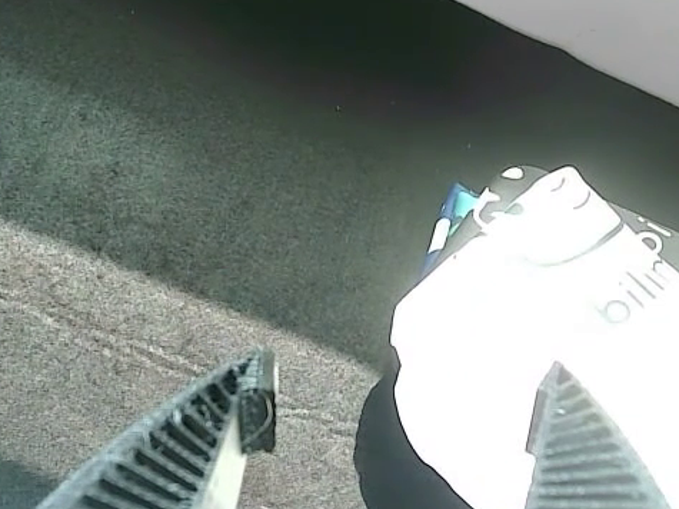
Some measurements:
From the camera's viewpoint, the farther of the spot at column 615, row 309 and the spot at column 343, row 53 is the spot at column 343, row 53.
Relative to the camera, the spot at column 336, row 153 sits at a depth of 0.405 m.
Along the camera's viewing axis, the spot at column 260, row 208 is 0.384 m out.
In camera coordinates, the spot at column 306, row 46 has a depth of 0.425 m.
